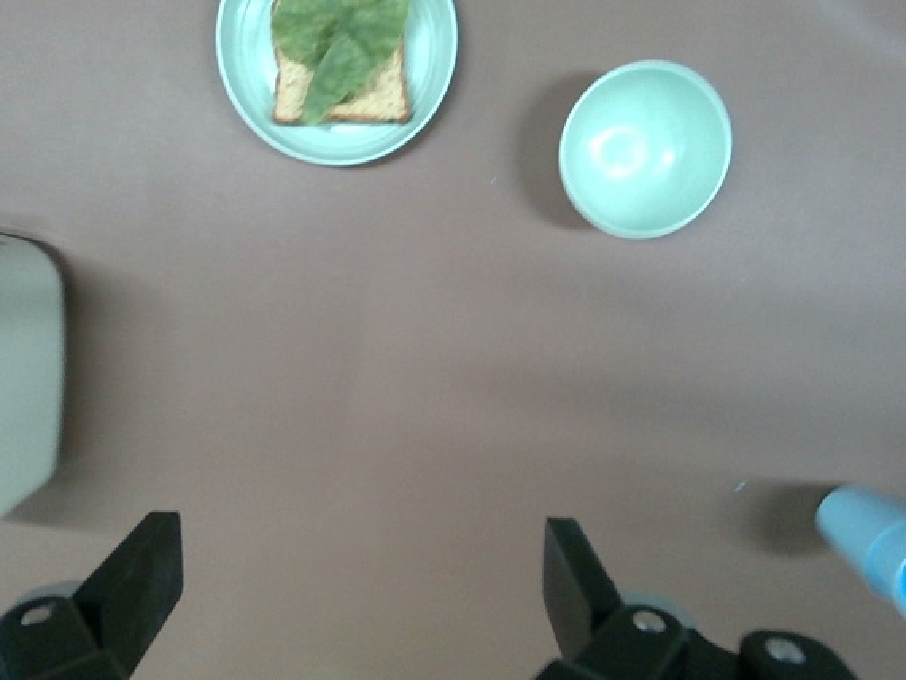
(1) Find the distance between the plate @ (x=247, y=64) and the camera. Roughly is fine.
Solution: roughly 0.52 metres
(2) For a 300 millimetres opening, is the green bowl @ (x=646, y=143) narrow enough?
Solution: yes
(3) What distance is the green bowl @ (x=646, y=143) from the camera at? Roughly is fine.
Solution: roughly 0.52 metres
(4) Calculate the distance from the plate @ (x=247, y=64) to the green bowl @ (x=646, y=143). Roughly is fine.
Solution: roughly 0.34 metres
